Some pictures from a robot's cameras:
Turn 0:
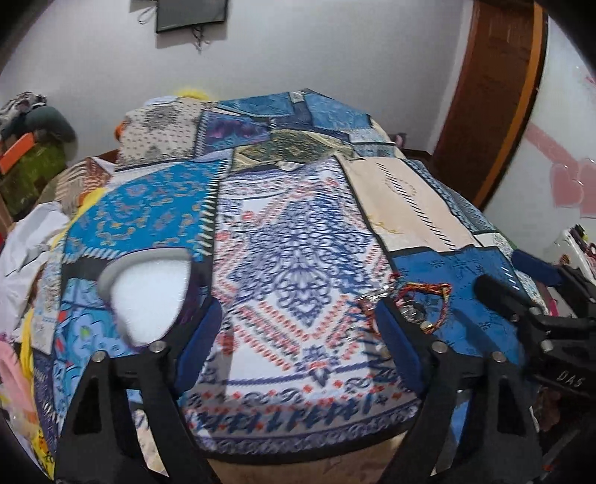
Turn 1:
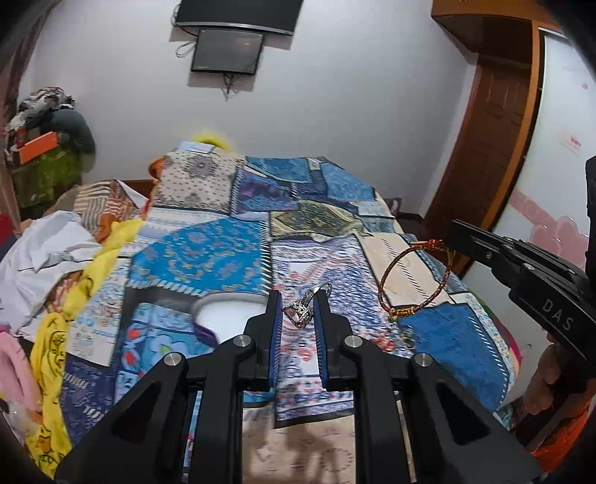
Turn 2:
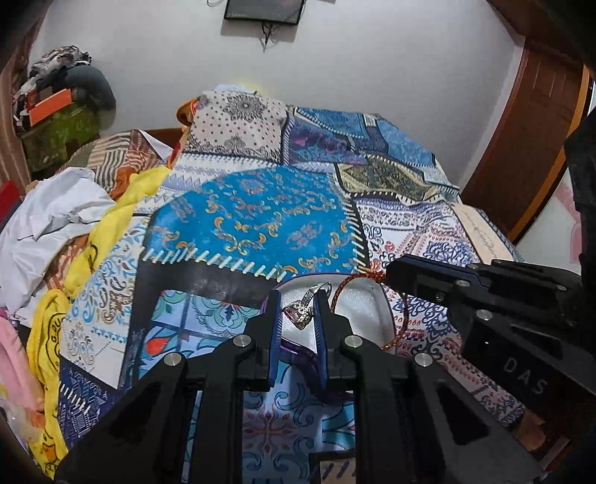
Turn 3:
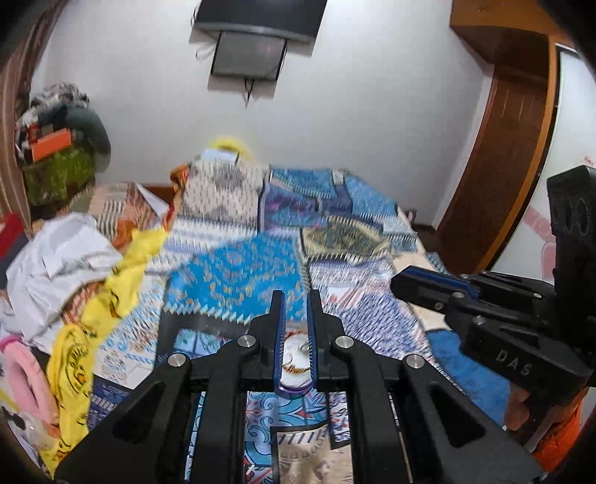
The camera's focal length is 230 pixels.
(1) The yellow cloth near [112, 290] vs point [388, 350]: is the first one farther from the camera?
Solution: Yes
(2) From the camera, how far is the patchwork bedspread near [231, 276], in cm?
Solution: 34.9 cm
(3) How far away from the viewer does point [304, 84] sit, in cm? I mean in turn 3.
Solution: 120.4 cm
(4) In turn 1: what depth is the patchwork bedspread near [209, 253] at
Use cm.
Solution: 35.8 cm
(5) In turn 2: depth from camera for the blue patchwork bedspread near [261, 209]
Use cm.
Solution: 25.3 cm
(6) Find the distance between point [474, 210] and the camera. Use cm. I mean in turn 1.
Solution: 147.7 cm
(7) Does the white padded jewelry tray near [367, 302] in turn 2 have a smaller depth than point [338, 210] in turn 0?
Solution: Yes
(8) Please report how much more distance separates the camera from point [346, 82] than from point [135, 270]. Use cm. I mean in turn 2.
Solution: 99.6 cm
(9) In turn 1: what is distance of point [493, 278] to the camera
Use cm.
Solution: 92.8 cm
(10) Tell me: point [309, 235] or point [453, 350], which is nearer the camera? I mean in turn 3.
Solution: Point [453, 350]
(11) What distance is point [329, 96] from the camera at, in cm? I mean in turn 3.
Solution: 128.2 cm
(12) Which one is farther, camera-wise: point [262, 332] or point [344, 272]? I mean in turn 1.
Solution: Point [344, 272]
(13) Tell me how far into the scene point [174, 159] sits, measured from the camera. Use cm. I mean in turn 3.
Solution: 129.5 cm
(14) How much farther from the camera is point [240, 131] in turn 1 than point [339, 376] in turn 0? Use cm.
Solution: 122.6 cm
